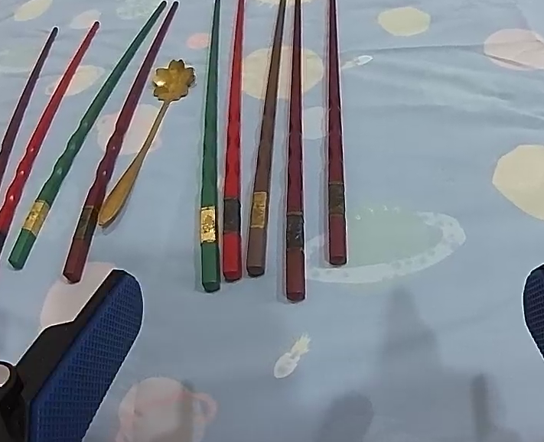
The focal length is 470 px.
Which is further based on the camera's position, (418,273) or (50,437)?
(418,273)

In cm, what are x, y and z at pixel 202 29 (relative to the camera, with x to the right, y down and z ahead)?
(-5.2, -13.3, 31.4)

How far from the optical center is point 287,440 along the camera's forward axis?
15.8cm

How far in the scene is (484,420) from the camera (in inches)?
5.86

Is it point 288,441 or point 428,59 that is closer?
point 288,441

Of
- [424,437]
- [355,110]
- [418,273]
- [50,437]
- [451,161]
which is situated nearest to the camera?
[50,437]

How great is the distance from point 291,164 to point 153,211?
0.072 metres

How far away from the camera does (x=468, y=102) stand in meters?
0.235

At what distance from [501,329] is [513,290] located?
0.019 m

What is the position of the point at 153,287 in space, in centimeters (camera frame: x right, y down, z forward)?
(-5.2, 3.0, 20.3)

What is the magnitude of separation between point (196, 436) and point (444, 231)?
132mm

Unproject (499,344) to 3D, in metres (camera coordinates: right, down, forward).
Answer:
(0.084, 0.050, 0.163)

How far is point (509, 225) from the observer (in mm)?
190

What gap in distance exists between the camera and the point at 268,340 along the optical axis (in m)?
0.182

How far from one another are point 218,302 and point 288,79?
0.141 meters

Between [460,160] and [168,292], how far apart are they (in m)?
0.149

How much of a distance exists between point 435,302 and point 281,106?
0.137 m

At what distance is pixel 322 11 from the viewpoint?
0.307 metres

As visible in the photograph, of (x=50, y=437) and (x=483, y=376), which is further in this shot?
(x=483, y=376)

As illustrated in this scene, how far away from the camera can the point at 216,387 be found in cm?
17.4

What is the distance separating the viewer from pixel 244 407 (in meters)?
0.168

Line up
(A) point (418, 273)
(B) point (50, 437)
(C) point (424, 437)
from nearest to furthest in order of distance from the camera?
(B) point (50, 437) → (C) point (424, 437) → (A) point (418, 273)

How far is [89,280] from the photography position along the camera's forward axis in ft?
0.688
